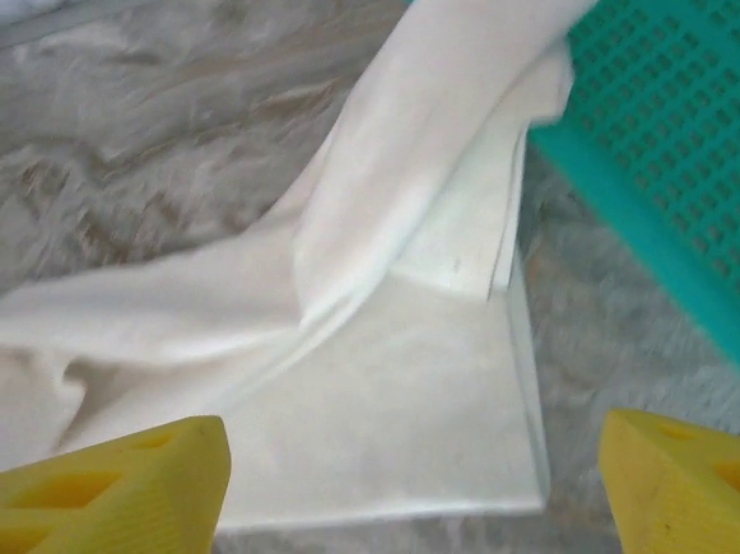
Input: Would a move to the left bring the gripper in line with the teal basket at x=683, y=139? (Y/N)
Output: N
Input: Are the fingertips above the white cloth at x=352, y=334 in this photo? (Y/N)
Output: N
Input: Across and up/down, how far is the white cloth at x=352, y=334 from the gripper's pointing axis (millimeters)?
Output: 36 millimeters left / 107 millimeters down
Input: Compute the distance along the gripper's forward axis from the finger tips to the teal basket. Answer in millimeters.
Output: 201 millimeters
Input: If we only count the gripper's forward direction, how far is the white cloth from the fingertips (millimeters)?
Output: 187 millimeters
